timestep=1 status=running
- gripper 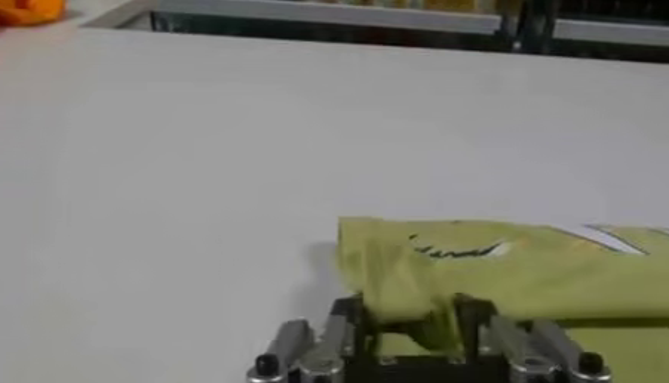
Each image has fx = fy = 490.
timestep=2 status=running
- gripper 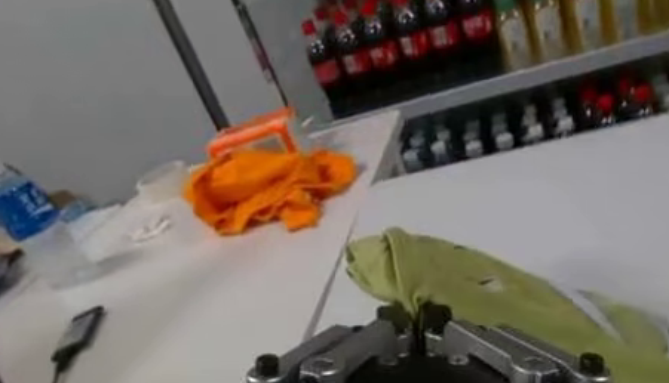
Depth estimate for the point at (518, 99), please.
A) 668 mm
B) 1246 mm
B)
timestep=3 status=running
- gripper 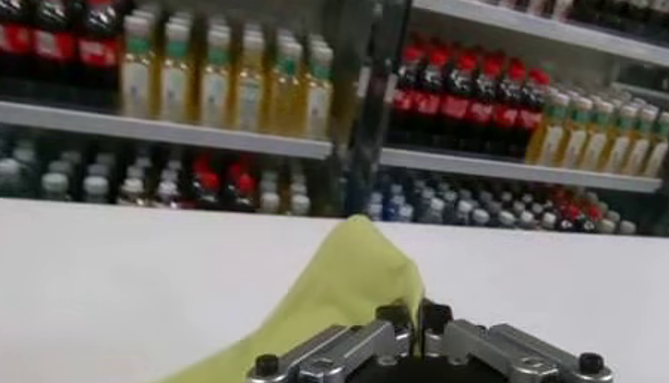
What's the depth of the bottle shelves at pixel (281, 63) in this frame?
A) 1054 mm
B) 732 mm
A)
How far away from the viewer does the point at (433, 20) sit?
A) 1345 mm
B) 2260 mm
A)
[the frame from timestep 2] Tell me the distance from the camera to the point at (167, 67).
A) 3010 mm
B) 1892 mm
B)
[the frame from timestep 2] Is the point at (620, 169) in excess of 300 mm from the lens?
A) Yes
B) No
A)
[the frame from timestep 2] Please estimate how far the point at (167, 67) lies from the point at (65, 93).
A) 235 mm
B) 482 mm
B)
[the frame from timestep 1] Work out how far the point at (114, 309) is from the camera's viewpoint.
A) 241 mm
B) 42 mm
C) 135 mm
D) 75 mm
A)
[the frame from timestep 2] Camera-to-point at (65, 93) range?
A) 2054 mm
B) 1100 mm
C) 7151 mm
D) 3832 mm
A)
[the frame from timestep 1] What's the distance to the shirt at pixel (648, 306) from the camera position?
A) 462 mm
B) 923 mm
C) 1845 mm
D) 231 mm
D)
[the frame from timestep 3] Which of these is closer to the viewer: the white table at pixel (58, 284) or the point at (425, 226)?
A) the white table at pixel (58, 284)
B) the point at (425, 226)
A)
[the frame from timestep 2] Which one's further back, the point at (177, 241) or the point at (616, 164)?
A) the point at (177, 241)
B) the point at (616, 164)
A)
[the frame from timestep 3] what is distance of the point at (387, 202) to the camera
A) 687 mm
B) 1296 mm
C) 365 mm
B)
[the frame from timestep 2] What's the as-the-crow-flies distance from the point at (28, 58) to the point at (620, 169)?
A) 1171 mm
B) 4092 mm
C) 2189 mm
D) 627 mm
C)
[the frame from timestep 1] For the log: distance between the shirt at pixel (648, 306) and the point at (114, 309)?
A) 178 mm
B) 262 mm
B)
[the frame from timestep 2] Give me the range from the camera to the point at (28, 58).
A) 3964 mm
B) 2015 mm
B)
